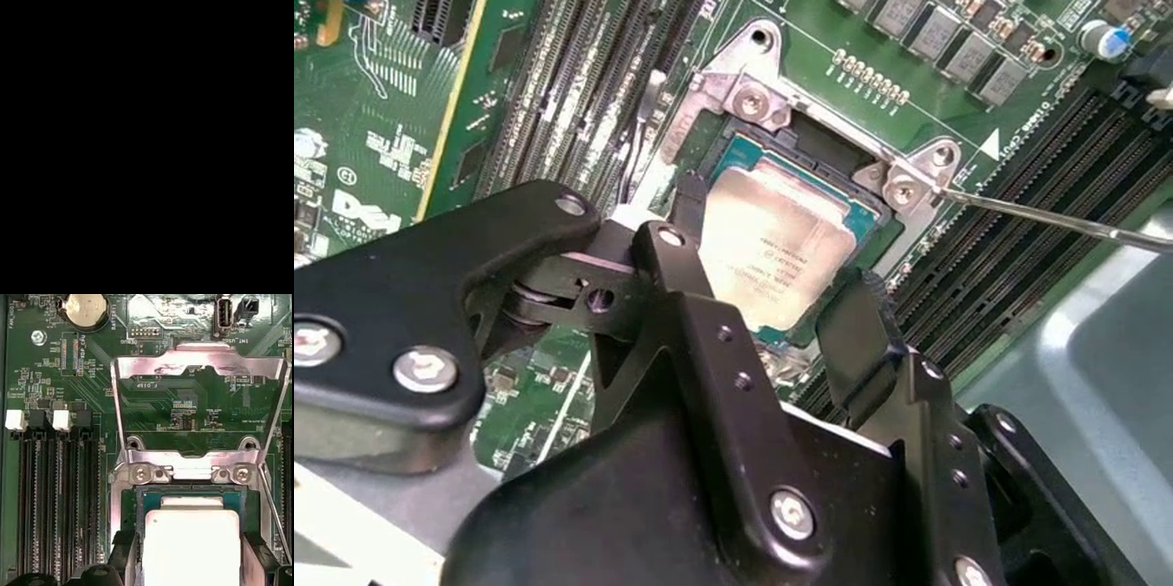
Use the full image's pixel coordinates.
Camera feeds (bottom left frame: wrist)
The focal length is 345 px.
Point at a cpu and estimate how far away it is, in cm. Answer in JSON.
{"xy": [187, 548], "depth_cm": 14.7}
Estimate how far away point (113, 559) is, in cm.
12.0
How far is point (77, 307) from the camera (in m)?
0.163
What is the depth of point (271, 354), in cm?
16.8
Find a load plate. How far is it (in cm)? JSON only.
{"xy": [193, 465], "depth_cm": 15.8}
